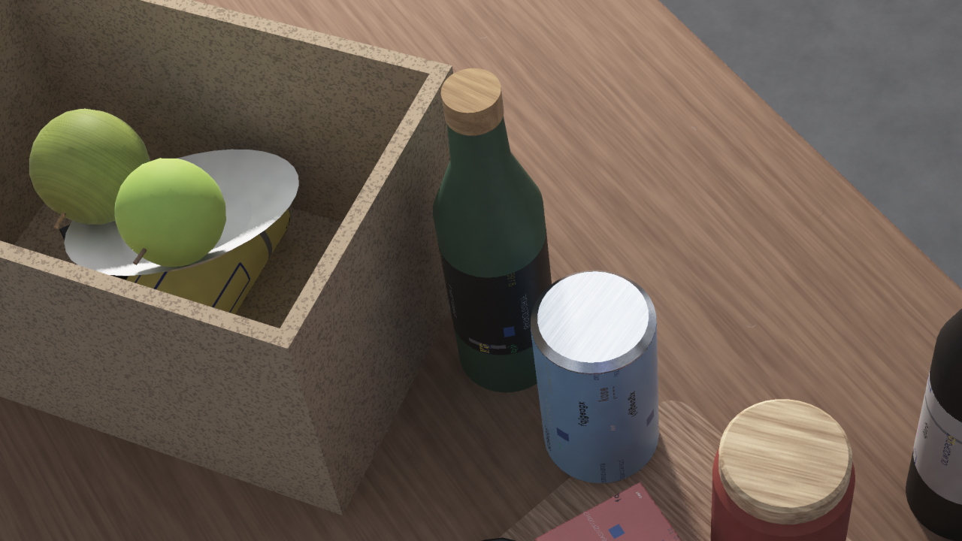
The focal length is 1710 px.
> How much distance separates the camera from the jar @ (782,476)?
Around 809 mm.
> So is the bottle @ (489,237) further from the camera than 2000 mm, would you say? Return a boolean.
false
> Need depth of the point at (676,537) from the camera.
I'd say 857 mm.
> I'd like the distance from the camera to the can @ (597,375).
About 875 mm.
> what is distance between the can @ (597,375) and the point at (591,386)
Somewhere around 11 mm.
